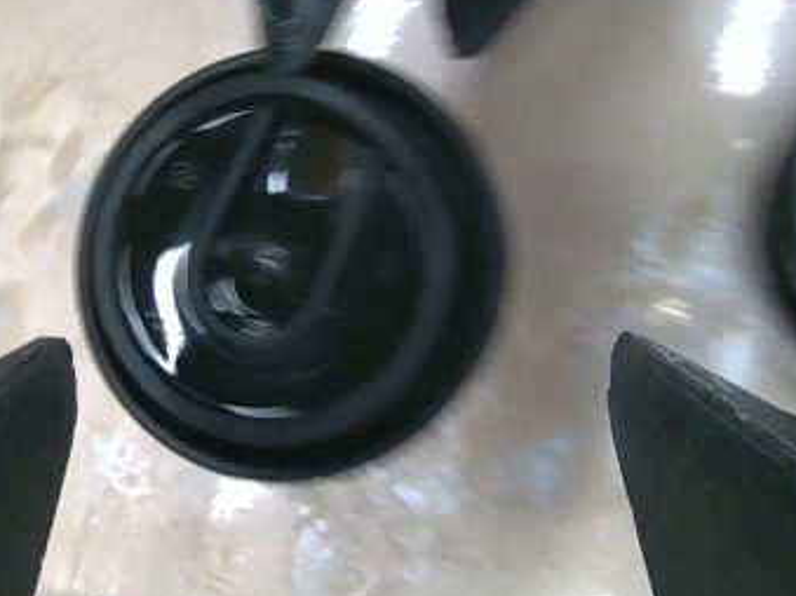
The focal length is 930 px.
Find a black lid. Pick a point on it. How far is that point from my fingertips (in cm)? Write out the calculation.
Where the fingertips would meet: at (338, 357), depth: about 14.9 cm
Black lid: at (289, 245), depth: about 17.5 cm
Ahead = object depth - fingertip depth = 17.5 - 14.9 = 2.6 cm
Right of the fingertips: about -0.9 cm
Down from the fingertips: about -1.8 cm
Distance = sqrt(ahead^2 + right^2 + down^2) = sqrt(2.6^2 + (-0.9)^2 + (-1.8)^2) = 3.3 cm
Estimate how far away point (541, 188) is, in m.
0.271
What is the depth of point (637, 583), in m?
0.258
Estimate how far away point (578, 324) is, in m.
0.266
